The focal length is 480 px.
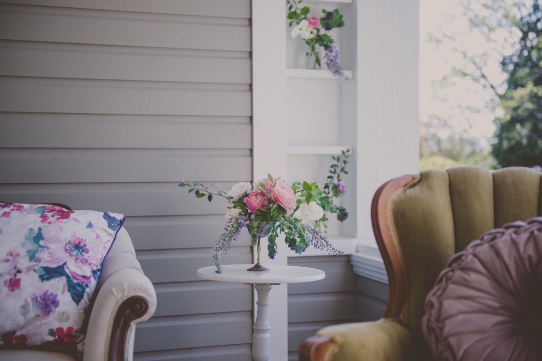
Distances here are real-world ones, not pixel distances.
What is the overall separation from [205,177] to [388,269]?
1.09m

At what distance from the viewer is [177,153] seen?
2158 millimetres

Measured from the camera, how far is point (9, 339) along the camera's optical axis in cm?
142

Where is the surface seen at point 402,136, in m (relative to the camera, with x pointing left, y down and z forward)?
(-0.68, -0.23, 2.47)

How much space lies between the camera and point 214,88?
2.19m

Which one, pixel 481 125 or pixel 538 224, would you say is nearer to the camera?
pixel 538 224

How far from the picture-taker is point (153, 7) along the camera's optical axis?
2113 mm

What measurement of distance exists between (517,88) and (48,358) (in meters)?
7.18

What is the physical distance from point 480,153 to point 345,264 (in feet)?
20.3

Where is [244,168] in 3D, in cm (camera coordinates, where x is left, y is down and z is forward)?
(12, -6, 222)

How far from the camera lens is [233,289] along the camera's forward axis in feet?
7.21

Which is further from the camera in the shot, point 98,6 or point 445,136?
point 445,136

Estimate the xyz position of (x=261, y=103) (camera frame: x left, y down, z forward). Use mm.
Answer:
(42, -361, 2225)

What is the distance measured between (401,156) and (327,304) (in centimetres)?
85

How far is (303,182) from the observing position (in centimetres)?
180

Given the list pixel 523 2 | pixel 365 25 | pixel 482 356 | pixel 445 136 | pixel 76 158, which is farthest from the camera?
pixel 445 136

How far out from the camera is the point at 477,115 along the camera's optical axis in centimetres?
757

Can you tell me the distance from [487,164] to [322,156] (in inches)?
225

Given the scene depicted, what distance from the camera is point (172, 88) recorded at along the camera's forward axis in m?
2.15

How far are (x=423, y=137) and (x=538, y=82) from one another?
2163 mm

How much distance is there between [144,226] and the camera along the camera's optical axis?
2.12 meters

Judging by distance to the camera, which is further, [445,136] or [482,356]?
[445,136]

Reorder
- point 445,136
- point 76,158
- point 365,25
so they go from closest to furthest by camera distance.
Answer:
point 76,158 → point 365,25 → point 445,136
